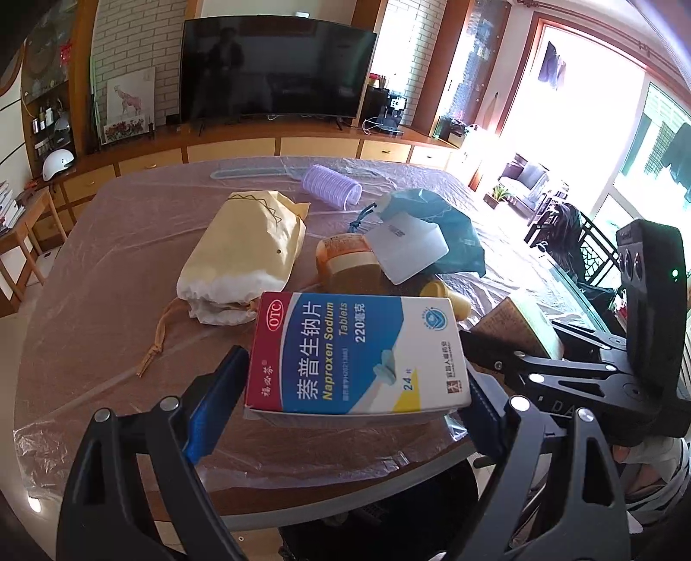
Which object lies further away from the lens, pixel (380, 205) or pixel (186, 310)?
A) pixel (380, 205)
B) pixel (186, 310)

A

How far back from the lens is pixel (412, 109)?
A) 82 inches
B) 44 inches

A

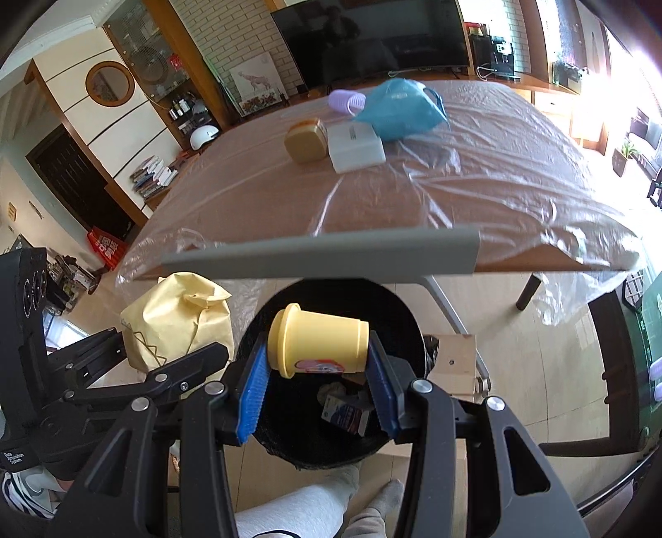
Which object lies further away from the lens, the grey bar near (323, 257) or the yellow plastic cup near (318, 345)?
A) the yellow plastic cup
B) the grey bar

B

How far back from the lens is the purple roller near (345, 101)?
A) 7 inches
B) 12 inches

B

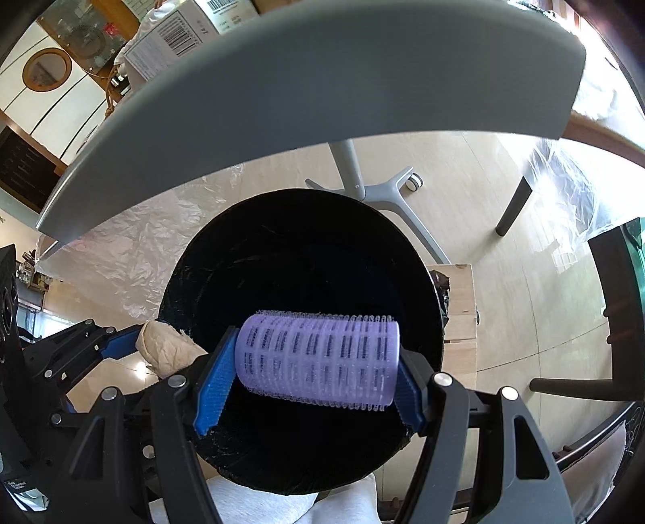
Which object lies further away from the lens, the wad near (165, 347) or the grey wheeled leg near (350, 172)?
A) the wad
B) the grey wheeled leg

B

How far back from the lens is the purple hair roller near (319, 357)?
A) 4 inches
B) 7 inches

A

